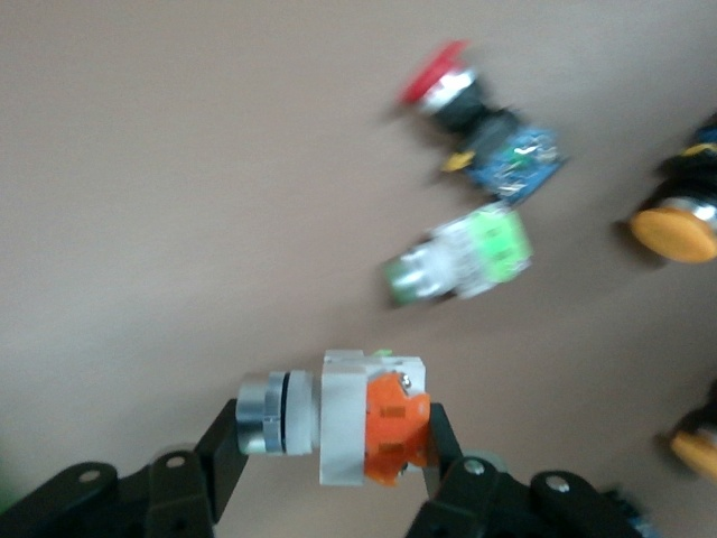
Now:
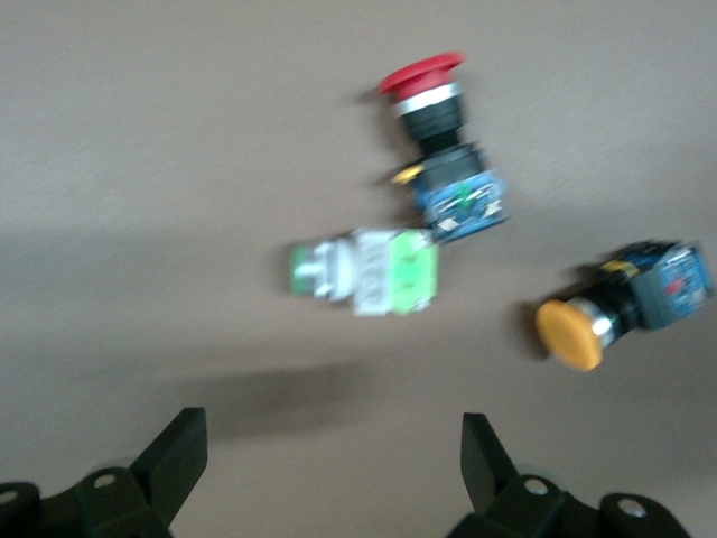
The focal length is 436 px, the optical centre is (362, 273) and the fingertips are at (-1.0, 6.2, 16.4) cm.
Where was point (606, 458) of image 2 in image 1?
out of view
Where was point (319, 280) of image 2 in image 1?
[422, 284]
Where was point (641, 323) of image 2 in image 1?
out of view
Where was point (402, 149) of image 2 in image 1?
[445, 141]
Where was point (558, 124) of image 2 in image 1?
[577, 51]
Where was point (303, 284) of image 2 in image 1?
[408, 293]
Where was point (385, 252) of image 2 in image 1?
[470, 236]
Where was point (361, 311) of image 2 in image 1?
[470, 293]
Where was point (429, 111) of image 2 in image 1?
[457, 102]
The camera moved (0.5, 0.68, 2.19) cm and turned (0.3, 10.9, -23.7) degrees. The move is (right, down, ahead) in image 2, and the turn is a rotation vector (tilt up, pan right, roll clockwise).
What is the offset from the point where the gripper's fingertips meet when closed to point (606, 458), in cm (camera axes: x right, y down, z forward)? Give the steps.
In image 1: out of view, so can't triangulate
Depth by eye ~ 25.6 cm
Right of the camera ~ 14.6 cm
Down from the camera ~ 11.0 cm
Offset = (right, down, depth) - fingertips = (14.6, 11.0, 25.6) - (-1.0, 6.2, 16.4) = (15.6, 4.8, 9.2) cm
Between the fingers? no
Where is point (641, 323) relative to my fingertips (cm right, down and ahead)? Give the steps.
In image 1: out of view, so can't triangulate
Depth by eye ~ 21.7 cm
Right of the camera ~ 14.1 cm
Down from the camera ~ 2.5 cm
Offset = (right, down, depth) - fingertips = (14.1, 2.5, 21.7) - (-1.0, 6.2, 16.4) = (15.1, -3.7, 5.3) cm
Between the fingers? no
